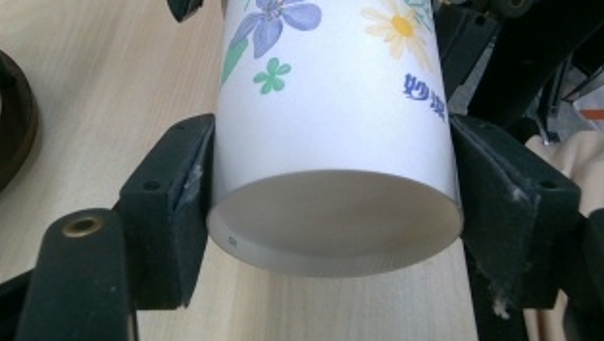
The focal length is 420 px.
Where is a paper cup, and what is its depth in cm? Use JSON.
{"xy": [337, 207], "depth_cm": 7.4}
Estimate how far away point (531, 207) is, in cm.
6.4
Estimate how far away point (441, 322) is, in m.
0.18
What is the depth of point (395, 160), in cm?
6.7
